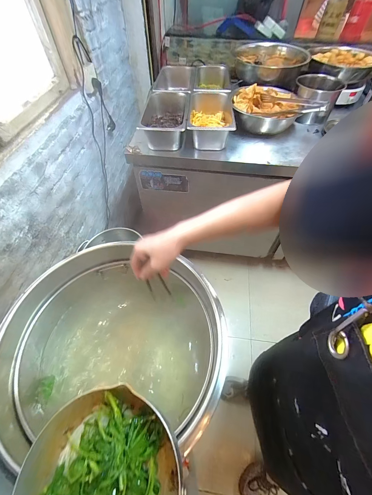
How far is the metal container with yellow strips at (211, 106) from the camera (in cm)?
89.4
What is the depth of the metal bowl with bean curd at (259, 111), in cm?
95.3
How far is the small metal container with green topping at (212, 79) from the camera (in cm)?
107.9
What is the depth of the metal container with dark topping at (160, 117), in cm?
88.1
